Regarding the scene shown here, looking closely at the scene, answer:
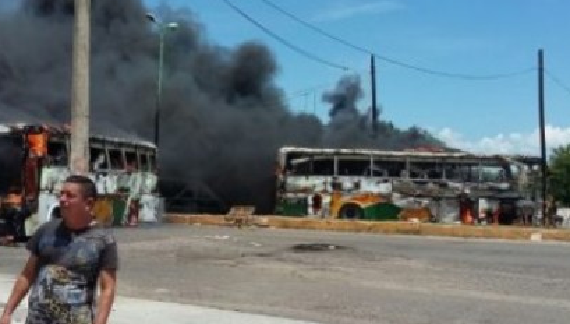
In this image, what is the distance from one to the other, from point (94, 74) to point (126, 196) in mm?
16491

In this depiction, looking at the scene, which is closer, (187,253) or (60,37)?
(187,253)

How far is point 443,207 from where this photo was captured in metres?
29.6

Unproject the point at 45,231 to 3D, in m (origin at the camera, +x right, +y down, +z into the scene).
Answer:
(-1.14, 0.33, 4.46)

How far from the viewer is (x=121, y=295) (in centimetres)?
1185

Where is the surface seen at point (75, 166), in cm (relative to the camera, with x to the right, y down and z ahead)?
(-258, 6, 1162)

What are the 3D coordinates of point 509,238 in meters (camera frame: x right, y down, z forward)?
(6.07, 2.05, 25.52)

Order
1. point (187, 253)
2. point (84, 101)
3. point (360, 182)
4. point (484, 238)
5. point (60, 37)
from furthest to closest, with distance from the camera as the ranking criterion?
point (60, 37) → point (360, 182) → point (484, 238) → point (187, 253) → point (84, 101)

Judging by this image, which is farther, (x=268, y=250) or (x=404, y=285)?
(x=268, y=250)

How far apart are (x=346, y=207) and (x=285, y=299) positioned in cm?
1806

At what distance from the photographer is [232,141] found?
39357 millimetres

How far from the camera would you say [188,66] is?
4518cm

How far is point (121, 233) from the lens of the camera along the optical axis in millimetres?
22172

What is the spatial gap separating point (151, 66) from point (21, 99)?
1342 centimetres

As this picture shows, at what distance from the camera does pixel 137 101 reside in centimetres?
3920

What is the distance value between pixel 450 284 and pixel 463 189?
15818mm

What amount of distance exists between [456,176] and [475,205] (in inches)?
43.5

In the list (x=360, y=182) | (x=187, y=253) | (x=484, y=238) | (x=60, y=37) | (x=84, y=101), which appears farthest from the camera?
(x=60, y=37)

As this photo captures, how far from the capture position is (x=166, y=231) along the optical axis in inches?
948

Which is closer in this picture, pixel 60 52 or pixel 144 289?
pixel 144 289

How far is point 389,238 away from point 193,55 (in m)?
23.7

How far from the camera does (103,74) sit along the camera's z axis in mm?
39495

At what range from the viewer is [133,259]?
17.1 metres
